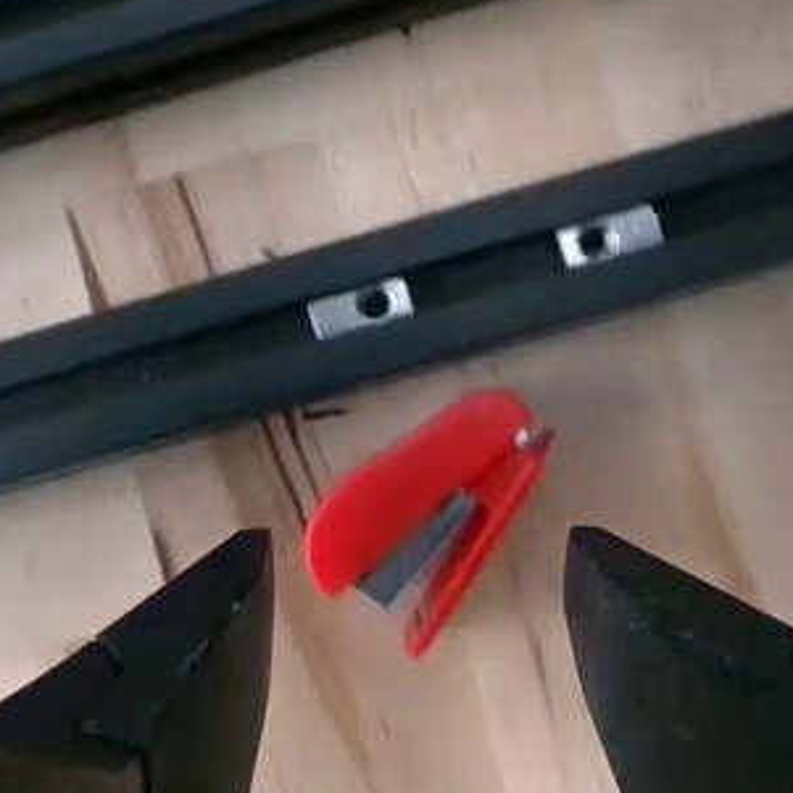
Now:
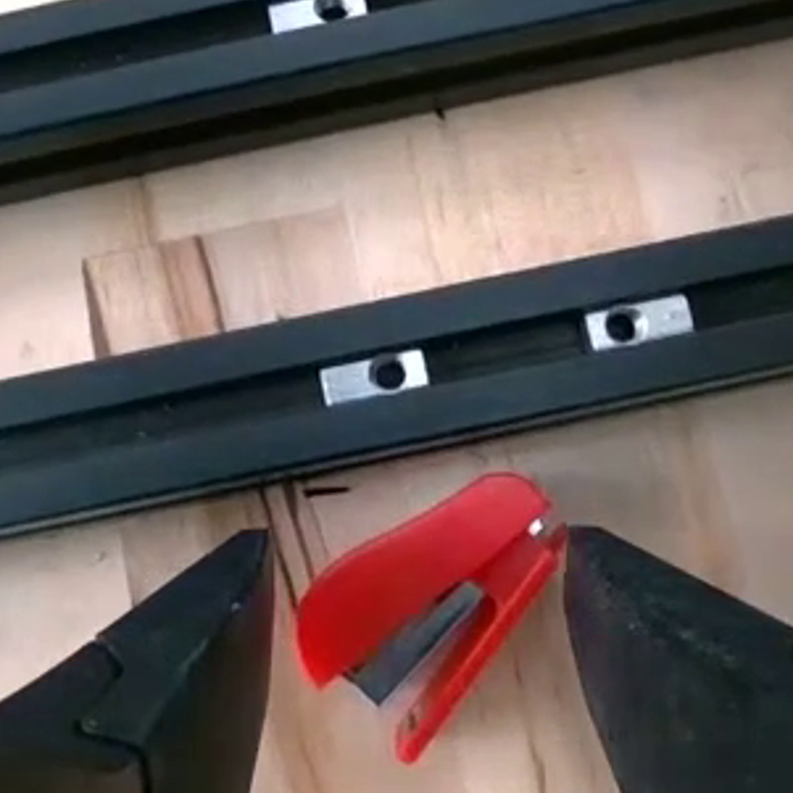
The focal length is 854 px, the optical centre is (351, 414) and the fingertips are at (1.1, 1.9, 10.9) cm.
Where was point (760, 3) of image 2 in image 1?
out of view
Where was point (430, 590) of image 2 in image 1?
[427, 504]
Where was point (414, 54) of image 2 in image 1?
out of view
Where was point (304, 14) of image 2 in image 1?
out of view
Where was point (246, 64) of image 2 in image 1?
[206, 2]
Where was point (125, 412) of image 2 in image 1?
[126, 358]
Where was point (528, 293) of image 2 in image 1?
[501, 216]
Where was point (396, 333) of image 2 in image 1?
[377, 265]
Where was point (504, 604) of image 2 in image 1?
[497, 510]
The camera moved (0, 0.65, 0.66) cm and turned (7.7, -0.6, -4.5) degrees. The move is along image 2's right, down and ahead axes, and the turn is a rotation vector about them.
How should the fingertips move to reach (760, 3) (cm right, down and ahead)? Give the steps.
Match in image 1: out of view, so can't triangulate
Depth by eye ≈ 12.9 cm
Right of the camera ≈ 6.3 cm
Down from the camera ≈ -6.3 cm
Offset = (right, down, depth) - fingertips = (6.3, -6.3, 12.9) - (1.1, 1.9, 10.9) = (5.2, -8.2, 2.0) cm
Would the fingertips close on that exact spot? no
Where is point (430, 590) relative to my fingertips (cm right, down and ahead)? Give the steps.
Match in image 1: (427, 504)
Lens distortion: small
Without the rotation = (427, 504) rotated by (-7.7, 0.6, 4.5) degrees = (426, 629)
Disparity in y = 629 - 590 = 39 px
Pixels from centre = 629 - 414 = 215 px
Depth = (focal length · move down - pixels from centre · move ahead) / disparity = (854 · 0.65 - 215 · 0.66) / 39 = (555.1 - 141.9) / 39 = 413.2 / 39 = 10.6 cm
Right of the camera = (x - centre x) · depth / focal length = (430 - 351) · 10.6 / 854 = 1.0 cm
Down from the camera = (y - centre y) · depth / focal length = (590 - 414) · 10.6 / 854 = 2.2 cm
Offset = (right, down, depth) - fingertips = (1.0, 2.2, 10.6) - (1.1, 1.9, 10.9) = (-0.1, 0.3, -0.3) cm
Would the fingertips close on that exact spot? yes
